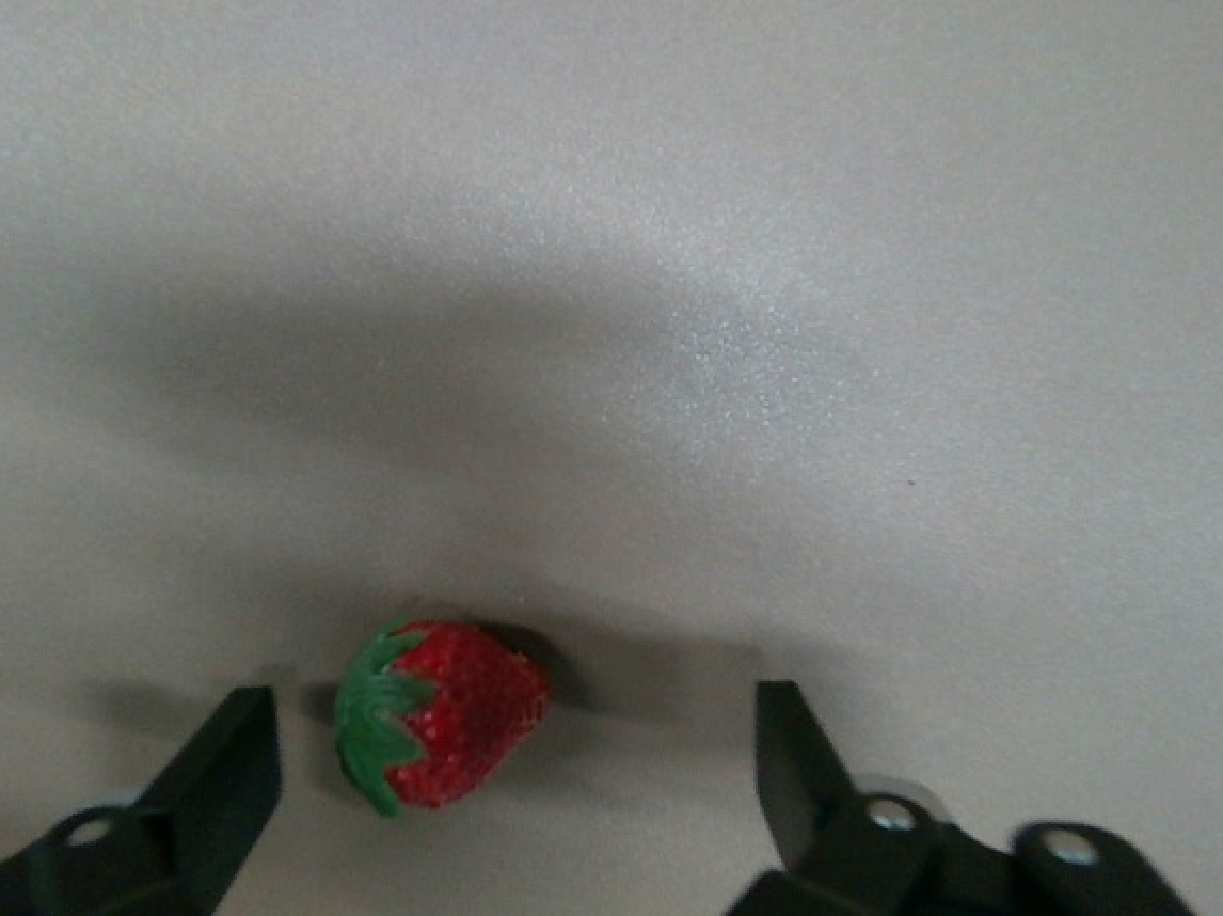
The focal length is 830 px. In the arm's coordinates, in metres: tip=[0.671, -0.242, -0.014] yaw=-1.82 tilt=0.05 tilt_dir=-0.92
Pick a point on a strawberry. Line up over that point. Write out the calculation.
Strawberry: pixel (445, 712)
Going straight down, the gripper lands at: (518, 707)
Offset right in the picture ≈ -0.011 m
Offset up in the picture ≈ 0.013 m
Picture right, in the arm's axes = (cos(yaw), sin(yaw)) = (cos(-1.82), sin(-1.82)) = (-0.247, -0.969)
Picture up, in the arm's axes = (-sin(yaw), cos(yaw)) = (0.969, -0.247)
Move = offset right * picture right + offset up * picture up = -0.011 * (-0.247, -0.969) + 0.013 * (0.969, -0.247) = (0.015, 0.007) m
New position = tip + move = (0.671, -0.242) + (0.015, 0.007) = (0.686, -0.235) m
Distance to move = sqrt(0.015^2 + 0.007^2) = 0.017 m
Lined up before the move (within 0.02 m)? 0.017 < 0.02, so yes
